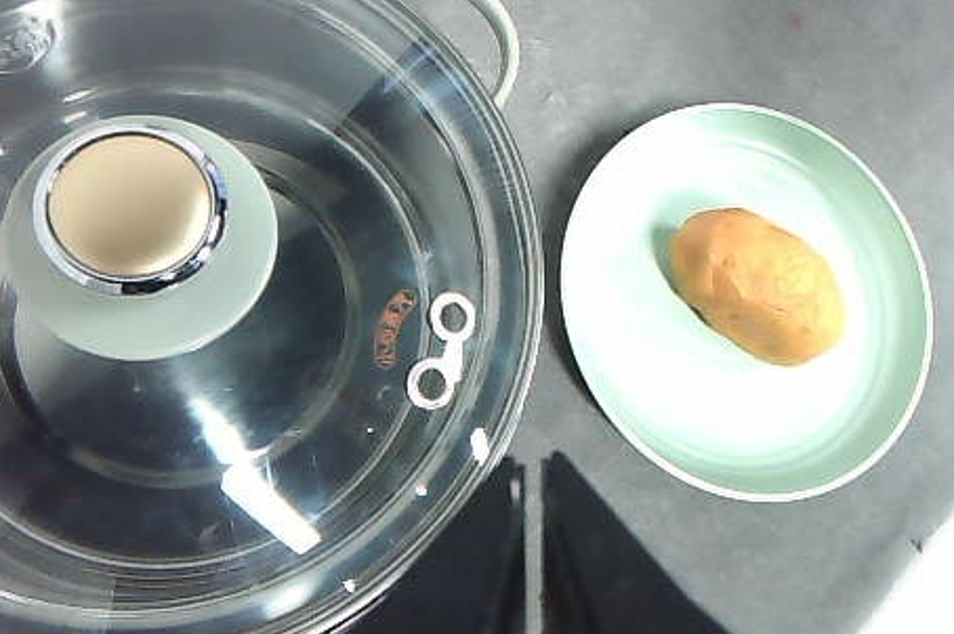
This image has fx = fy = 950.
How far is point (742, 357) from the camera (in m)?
0.499
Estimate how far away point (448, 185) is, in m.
0.348
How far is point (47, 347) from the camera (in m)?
0.374
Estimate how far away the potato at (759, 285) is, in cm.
45.8
